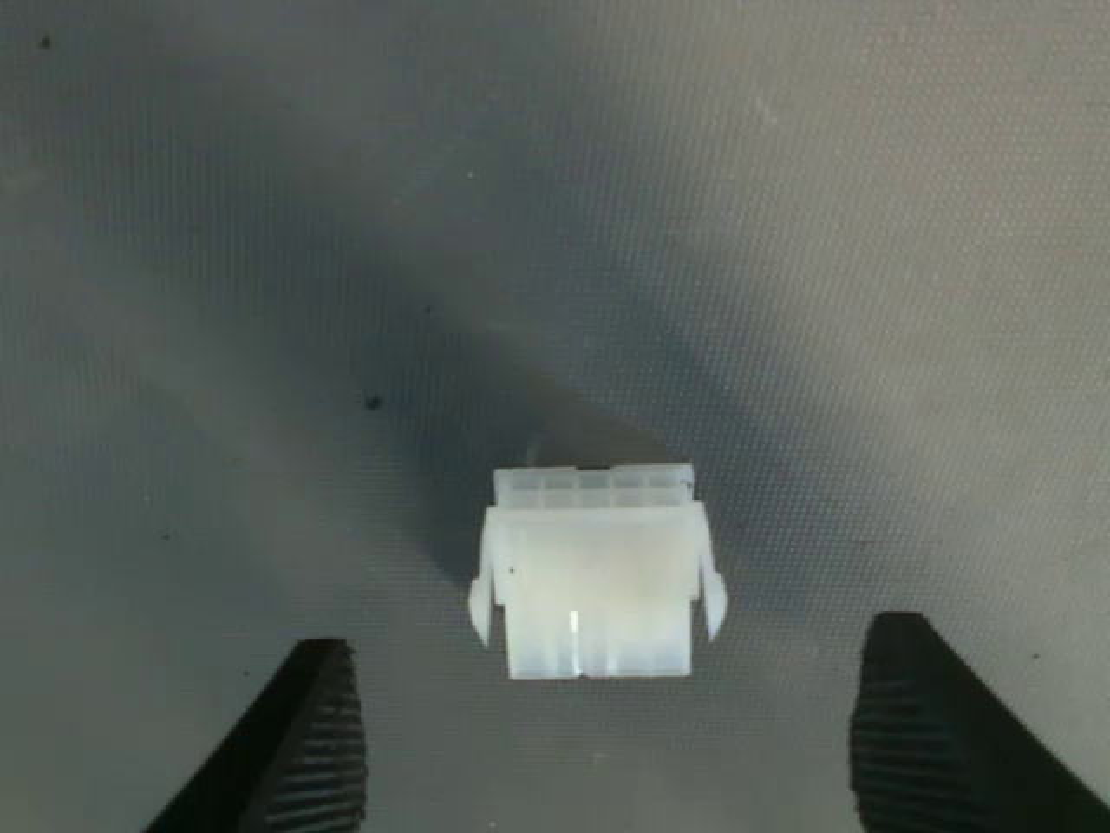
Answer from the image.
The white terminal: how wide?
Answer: approx. 3 centimeters
